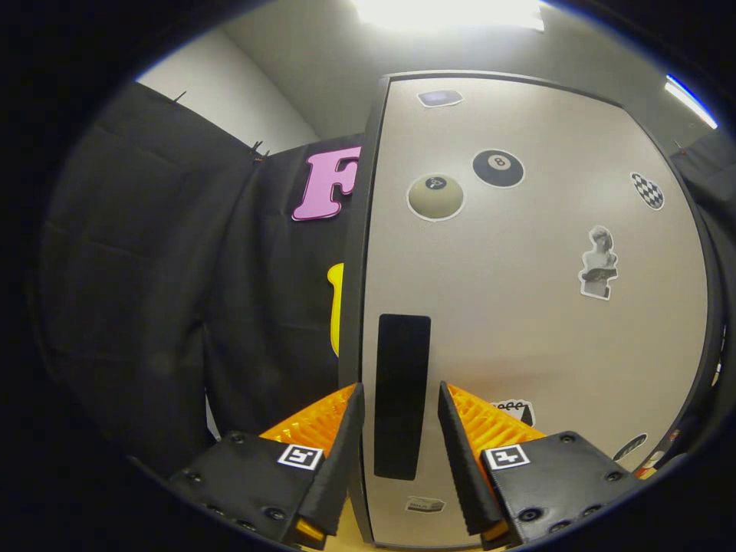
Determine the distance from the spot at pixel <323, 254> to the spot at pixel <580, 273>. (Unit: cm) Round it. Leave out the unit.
64

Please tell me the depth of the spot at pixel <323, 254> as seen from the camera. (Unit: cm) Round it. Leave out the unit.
71

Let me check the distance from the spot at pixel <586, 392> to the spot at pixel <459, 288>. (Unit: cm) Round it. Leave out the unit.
14

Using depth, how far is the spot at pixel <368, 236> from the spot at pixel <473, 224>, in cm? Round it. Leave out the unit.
8

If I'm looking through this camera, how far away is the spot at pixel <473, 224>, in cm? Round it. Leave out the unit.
17

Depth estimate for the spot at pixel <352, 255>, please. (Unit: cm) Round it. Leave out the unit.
19

